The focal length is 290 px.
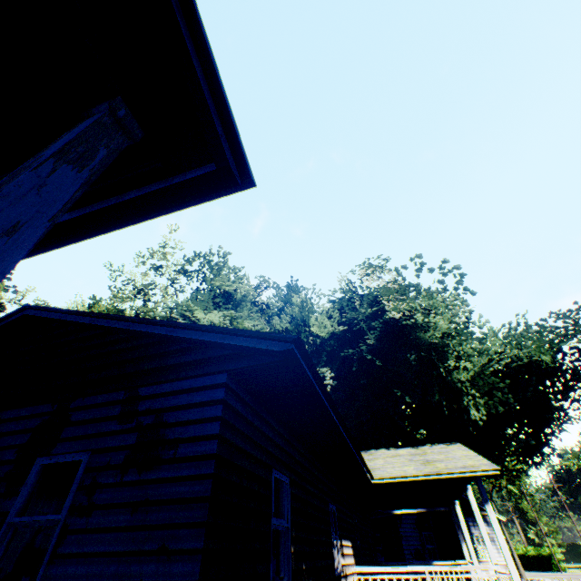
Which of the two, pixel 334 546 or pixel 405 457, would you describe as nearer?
pixel 334 546

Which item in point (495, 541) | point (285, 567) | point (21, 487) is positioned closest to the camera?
point (21, 487)

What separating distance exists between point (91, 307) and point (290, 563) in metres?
34.8

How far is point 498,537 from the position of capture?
30.7ft

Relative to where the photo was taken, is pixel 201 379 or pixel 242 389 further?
pixel 242 389

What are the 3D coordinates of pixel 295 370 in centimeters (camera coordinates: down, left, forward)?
(118, -7, 427)

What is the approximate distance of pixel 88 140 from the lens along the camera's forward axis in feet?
5.02

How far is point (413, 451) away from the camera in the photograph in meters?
14.6

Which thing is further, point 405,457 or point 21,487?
point 405,457

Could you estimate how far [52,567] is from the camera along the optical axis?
136 inches

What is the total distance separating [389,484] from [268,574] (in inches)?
373

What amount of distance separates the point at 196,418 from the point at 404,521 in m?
24.1

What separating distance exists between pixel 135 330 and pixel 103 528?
107 inches

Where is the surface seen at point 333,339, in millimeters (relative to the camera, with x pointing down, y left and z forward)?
(3664, -3194, 21516)

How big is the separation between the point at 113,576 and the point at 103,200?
13.1 feet

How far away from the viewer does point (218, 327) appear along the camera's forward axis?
4.34m

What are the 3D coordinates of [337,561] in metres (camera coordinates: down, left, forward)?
(8.08, -1.39, 8.66)

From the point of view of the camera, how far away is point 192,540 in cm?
320

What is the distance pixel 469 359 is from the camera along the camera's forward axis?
53.9 ft

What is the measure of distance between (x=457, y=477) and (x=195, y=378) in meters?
11.8

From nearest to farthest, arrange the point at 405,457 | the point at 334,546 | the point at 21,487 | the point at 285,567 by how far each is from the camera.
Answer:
the point at 21,487 < the point at 285,567 < the point at 334,546 < the point at 405,457

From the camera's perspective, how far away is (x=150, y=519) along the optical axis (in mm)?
3471

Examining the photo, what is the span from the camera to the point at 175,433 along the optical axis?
4.10m
